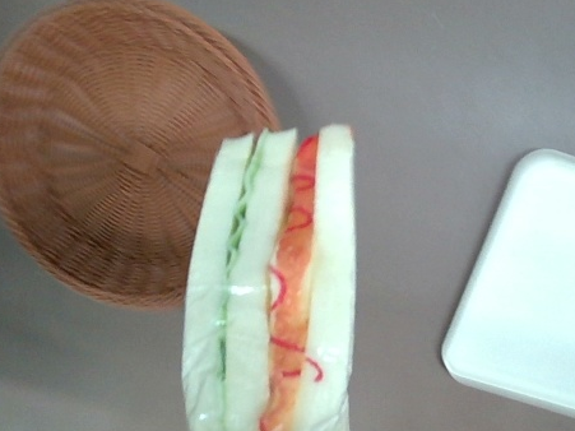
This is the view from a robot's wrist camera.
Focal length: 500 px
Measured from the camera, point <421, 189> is 51.0 centimeters away.
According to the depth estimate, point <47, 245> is 52.7 centimeters from the camera.
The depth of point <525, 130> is 48.5 centimeters.
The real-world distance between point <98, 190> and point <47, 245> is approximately 7.5 centimeters.
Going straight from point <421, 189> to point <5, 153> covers 41.4 centimeters.
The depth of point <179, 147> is 51.7 centimeters.
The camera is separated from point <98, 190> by 53.9 centimeters.
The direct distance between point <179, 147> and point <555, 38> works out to 38.2 centimeters.
